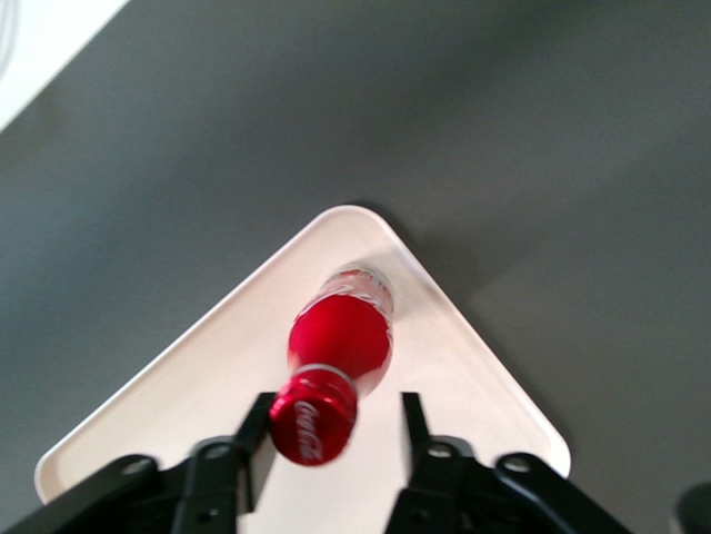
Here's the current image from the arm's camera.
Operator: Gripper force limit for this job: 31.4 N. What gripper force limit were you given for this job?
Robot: 31.4 N
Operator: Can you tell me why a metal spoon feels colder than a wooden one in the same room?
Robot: Metal conducts heat away from your hand faster than wood does.
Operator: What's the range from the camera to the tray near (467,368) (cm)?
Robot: 31.2cm
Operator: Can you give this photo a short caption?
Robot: A red-capped bottle stands on a pale tray between two black gripper fingers.
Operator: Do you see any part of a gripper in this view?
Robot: Yes, two black fingers.
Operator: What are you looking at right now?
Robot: I'm looking down at a red Coca-Cola bottle on a pale, rounded-corner tray, which rests on a grey surface, with black gripper fingers at the bottom of the view.
